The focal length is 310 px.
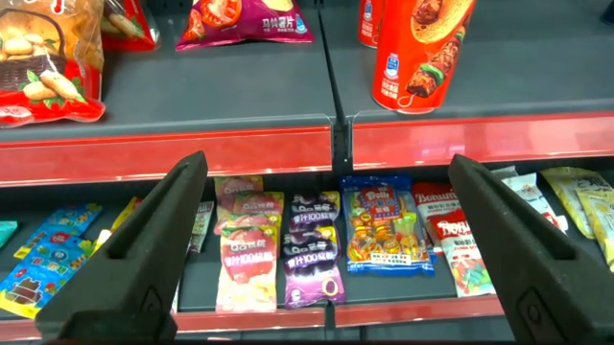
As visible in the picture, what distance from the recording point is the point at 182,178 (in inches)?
4.03

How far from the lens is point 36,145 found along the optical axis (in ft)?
0.909

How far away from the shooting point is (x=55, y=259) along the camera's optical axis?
2.139 ft

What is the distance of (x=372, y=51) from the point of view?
0.360 meters

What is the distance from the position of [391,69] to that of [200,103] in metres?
0.171

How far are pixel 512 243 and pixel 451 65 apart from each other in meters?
0.199

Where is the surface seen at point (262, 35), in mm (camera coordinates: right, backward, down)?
(-51, -373, -168)

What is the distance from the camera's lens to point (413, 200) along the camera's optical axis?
0.660m

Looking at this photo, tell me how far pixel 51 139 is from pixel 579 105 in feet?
1.519

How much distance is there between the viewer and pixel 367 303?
555 mm

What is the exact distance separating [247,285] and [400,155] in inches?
15.94

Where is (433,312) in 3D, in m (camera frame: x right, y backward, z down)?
(0.229, -0.564, 0.244)

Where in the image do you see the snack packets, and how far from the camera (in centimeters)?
(317, 259), 59.2 centimeters

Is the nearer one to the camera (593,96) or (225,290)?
(593,96)

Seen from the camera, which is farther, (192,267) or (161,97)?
(192,267)

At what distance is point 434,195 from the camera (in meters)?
0.672

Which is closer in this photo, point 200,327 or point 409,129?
point 409,129

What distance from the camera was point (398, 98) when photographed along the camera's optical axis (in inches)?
10.37
